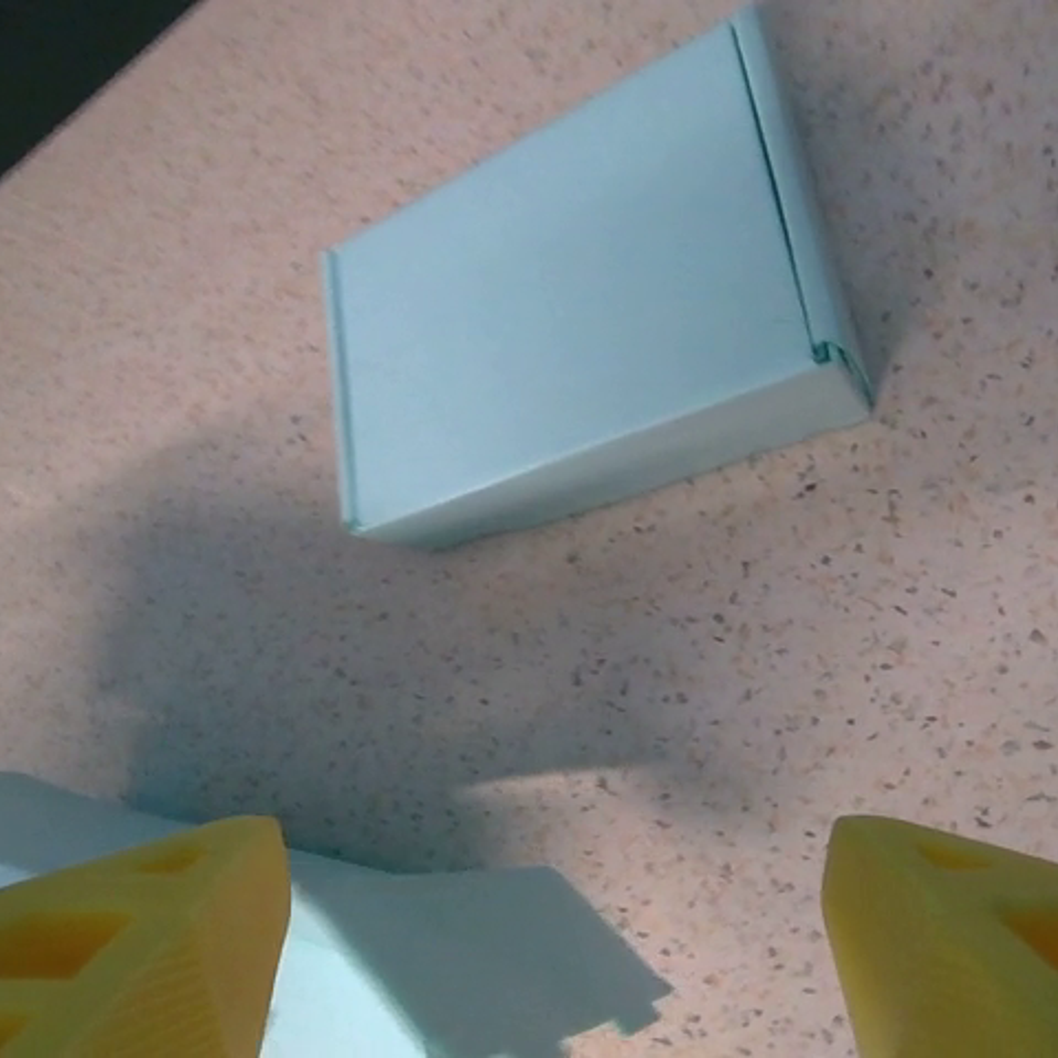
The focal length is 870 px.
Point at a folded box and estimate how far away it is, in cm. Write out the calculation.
Position in the image: (571, 309)
Endpoints: (512, 148), (625, 498)
Apparent size = sqrt((625 - 512)^2 + (498 - 148)^2) = 368 px
True size ≈ 10.7 cm
Depth = focal length * true size / apparent size = 870 * 10.7 / 368 = 25.3 cm
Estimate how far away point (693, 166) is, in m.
0.219
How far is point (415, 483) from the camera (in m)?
0.252
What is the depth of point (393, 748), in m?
0.293
